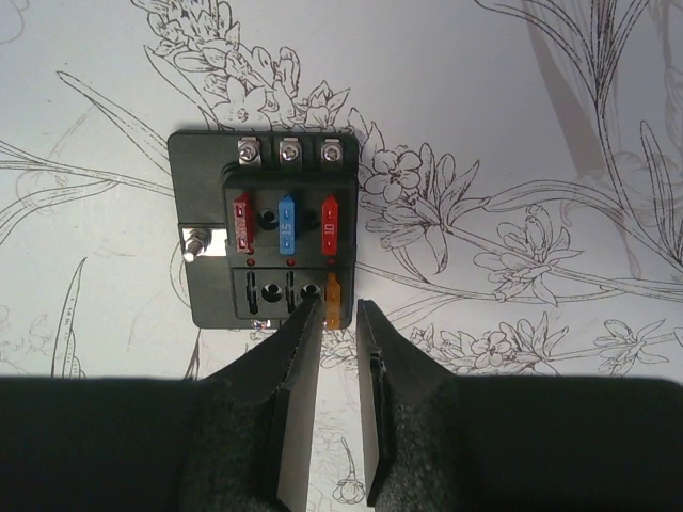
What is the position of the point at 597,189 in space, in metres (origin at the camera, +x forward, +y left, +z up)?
(0.172, -0.104, 0.029)

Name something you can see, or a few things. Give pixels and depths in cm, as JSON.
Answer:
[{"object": "fuse box", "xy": [261, 228], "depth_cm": 15.2}, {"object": "orange fuse", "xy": [332, 302], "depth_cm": 16.6}]

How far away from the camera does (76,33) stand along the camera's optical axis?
0.14 meters

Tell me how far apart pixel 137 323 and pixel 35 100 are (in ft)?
0.32

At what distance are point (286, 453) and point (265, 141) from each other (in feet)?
0.38

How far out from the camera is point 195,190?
160mm

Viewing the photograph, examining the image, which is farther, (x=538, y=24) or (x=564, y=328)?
(x=564, y=328)

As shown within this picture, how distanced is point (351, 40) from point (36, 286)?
6.54 inches

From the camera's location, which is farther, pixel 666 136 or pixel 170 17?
pixel 666 136

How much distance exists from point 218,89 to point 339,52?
0.149 feet

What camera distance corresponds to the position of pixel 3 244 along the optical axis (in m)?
0.17

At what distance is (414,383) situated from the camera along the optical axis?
77 millimetres

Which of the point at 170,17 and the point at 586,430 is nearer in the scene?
the point at 586,430

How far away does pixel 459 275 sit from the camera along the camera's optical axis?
0.19 meters

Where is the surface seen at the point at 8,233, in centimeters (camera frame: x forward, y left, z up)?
(17.0, 13.8, 1.0)

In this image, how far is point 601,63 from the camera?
0.15 metres

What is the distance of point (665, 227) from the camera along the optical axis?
18.0 centimetres

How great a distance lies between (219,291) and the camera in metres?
0.18
